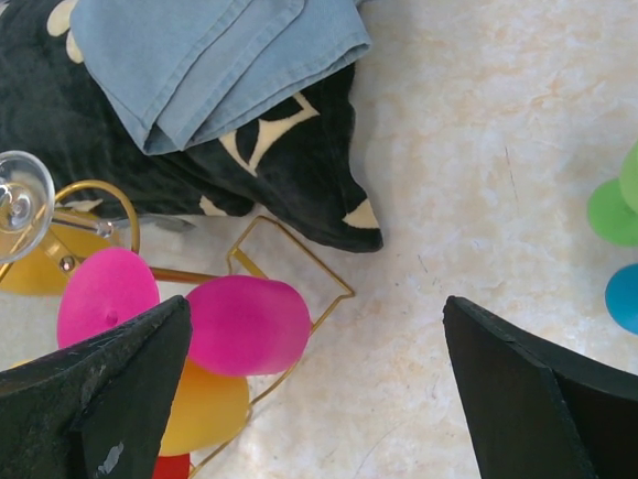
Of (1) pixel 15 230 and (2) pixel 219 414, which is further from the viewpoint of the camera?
(2) pixel 219 414

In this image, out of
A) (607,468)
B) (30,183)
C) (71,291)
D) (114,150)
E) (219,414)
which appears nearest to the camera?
(607,468)

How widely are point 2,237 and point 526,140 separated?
50.7 centimetres

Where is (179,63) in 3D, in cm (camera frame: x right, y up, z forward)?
(-13.5, 17.1, 42.3)

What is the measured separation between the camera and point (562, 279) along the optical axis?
45.8cm

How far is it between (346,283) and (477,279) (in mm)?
156

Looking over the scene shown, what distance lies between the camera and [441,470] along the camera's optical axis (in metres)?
0.463

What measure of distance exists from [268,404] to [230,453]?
8.2cm

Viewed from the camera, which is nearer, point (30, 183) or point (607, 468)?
point (607, 468)

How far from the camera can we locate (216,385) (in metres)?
0.334

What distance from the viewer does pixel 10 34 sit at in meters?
0.520

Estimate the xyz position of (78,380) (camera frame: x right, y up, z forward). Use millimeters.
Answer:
(-45, -27, 82)

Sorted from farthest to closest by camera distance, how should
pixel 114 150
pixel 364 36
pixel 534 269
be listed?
pixel 114 150
pixel 534 269
pixel 364 36

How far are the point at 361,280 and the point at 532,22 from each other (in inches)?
14.93

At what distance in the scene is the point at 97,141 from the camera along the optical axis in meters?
0.508

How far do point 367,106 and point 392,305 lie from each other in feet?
0.867

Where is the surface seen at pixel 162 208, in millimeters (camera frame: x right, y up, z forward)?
(-214, 42, 598)

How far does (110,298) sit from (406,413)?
0.369 meters

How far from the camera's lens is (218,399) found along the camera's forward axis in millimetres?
333

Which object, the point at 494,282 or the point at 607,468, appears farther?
the point at 494,282

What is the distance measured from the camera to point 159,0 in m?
0.421

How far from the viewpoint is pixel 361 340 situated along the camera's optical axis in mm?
520

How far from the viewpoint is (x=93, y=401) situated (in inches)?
3.40
